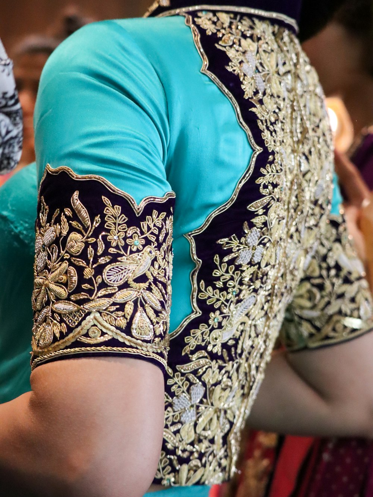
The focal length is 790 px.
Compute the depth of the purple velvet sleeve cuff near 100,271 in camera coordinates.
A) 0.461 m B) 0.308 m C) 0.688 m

C) 0.688 m

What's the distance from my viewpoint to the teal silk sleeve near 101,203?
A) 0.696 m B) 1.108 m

A) 0.696 m

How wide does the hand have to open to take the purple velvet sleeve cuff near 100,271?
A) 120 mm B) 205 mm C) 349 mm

A) 120 mm

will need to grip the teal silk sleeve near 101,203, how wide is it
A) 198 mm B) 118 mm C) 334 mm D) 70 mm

B) 118 mm

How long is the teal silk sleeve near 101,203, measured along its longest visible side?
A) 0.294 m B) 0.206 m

A) 0.294 m

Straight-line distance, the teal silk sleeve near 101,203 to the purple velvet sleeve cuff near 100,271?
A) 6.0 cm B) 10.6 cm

A) 6.0 cm

